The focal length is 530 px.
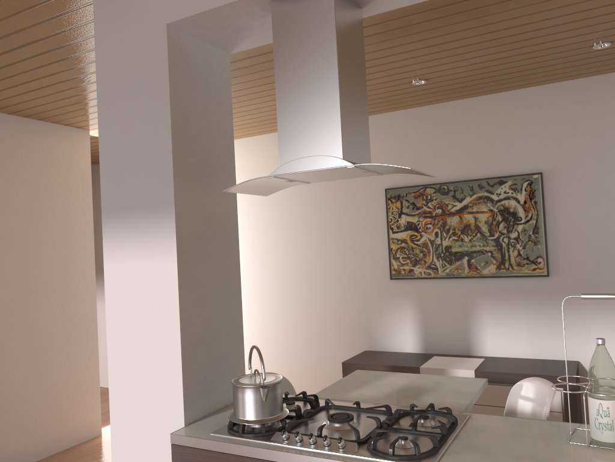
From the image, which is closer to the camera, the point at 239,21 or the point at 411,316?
the point at 239,21

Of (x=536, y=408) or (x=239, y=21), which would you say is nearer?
(x=239, y=21)

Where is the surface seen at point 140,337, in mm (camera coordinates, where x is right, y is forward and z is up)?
(-657, 2098, -418)

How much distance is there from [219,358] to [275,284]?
3071 millimetres

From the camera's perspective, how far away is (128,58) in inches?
84.1

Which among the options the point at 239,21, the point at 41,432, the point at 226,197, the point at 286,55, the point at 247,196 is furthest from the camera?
the point at 247,196

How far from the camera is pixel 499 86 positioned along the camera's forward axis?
13.4ft

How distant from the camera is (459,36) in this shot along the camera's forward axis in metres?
3.03

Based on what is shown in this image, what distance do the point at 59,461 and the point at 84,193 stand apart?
2.19 metres

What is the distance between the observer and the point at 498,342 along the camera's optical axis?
4.25 m

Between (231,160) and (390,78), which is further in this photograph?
(390,78)

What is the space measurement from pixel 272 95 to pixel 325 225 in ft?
4.79

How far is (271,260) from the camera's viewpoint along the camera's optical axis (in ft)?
17.4

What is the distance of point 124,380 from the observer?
7.02 ft

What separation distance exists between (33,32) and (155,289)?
1579 mm

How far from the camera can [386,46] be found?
10.3 ft

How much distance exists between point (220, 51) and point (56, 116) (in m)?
2.52

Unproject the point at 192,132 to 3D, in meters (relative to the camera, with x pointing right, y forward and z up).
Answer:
(-0.46, 2.13, 0.39)

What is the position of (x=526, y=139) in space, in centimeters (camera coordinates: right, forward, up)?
(171, 416, 71)

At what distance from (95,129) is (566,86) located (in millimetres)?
3921

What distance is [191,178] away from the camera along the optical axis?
211 cm

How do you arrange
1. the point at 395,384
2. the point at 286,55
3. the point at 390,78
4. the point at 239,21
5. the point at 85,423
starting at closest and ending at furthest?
the point at 286,55
the point at 239,21
the point at 395,384
the point at 390,78
the point at 85,423

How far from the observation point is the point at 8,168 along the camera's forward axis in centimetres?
410
